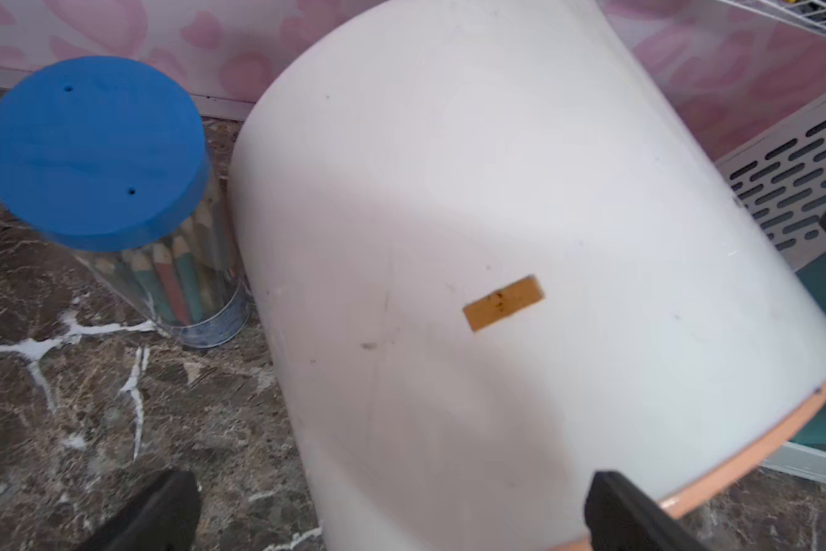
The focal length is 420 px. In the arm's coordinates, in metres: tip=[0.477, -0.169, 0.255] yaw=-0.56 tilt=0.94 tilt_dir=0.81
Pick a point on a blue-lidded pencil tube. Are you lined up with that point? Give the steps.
Blue-lidded pencil tube: pixel (97, 158)
Going straight down, the gripper lands at: (355, 485)
Offset right in the picture ≈ -0.097 m
Offset up in the picture ≈ 0.096 m
Picture right, in the arm's axes = (cos(yaw), sin(yaw)) = (cos(-0.56), sin(-0.56)) = (0.847, -0.531)
Picture up, in the arm's axes = (-sin(yaw), cos(yaw)) = (0.531, 0.847)
Move = offset right × picture right + offset up × picture up = -0.097 × (0.847, -0.531) + 0.096 × (0.531, 0.847) = (-0.031, 0.133) m
Target = tip + move = (0.477, -0.169) + (-0.031, 0.133) = (0.446, -0.036) m
Length of the move = √((-0.031)² + 0.133²) = 0.137 m
Lined up (within 0.02 m)? 0.137 ≥ 0.02, so no
